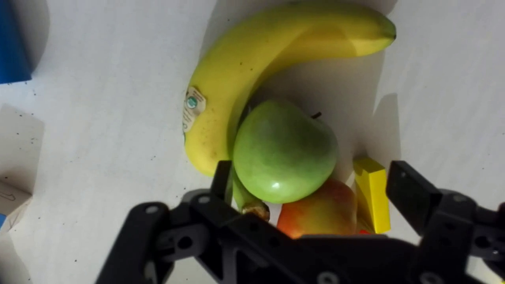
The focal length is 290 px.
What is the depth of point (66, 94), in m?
0.21
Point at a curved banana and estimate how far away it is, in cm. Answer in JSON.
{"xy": [244, 67], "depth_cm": 18.6}
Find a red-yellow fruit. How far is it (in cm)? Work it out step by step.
Pixel: (321, 210)
Edges: (281, 210), (357, 205)
Apparent size = √((357 - 281)² + (210 - 205)²) = 76 px
True size ≈ 5.6 cm
Depth = focal length × true size / apparent size = 290 × 5.6 / 76 = 21.4 cm
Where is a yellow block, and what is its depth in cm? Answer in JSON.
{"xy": [376, 193], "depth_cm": 23.9}
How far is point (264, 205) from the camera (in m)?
0.23
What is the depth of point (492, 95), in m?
0.26
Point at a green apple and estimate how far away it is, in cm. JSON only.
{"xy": [286, 152], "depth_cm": 18.2}
